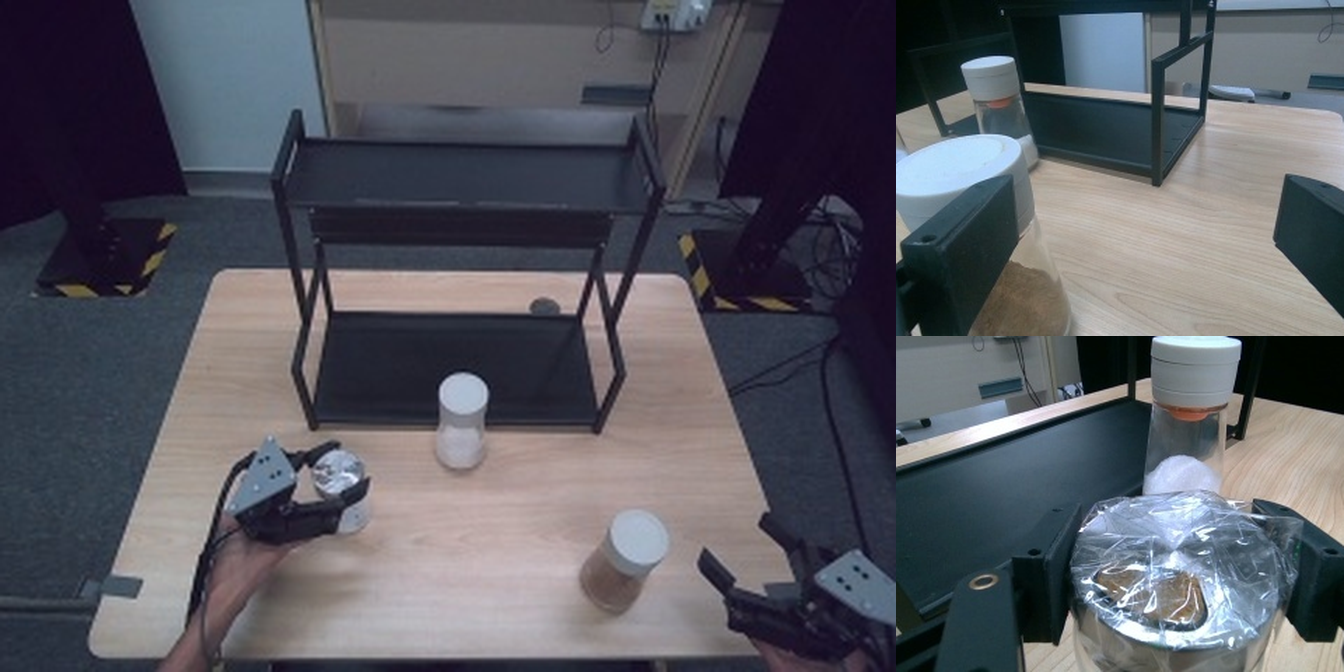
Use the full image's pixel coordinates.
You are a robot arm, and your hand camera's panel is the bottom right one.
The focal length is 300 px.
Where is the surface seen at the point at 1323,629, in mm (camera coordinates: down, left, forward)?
(31, -51, 73)

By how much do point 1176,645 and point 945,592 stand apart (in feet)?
0.752

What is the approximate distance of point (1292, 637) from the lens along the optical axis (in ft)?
0.666

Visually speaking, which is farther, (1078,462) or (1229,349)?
(1078,462)

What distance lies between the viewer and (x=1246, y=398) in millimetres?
439

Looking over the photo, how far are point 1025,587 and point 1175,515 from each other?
47 mm

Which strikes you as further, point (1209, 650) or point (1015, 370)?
point (1015, 370)

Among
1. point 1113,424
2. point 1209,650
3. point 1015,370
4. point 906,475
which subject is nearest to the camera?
point 1209,650

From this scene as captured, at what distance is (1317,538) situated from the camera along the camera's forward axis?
0.075 meters

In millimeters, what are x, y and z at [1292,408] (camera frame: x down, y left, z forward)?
(-187, -336, 574)

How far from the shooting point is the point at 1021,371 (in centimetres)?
172.5

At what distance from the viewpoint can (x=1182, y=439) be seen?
256 mm

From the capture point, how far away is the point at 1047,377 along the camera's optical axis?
1846 millimetres

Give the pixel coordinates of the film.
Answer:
(1150, 591)

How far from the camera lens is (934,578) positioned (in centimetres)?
24.7

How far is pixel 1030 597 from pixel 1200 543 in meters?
0.046

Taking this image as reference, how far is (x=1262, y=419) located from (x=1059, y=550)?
55.3 cm

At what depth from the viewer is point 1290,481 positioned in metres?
0.364
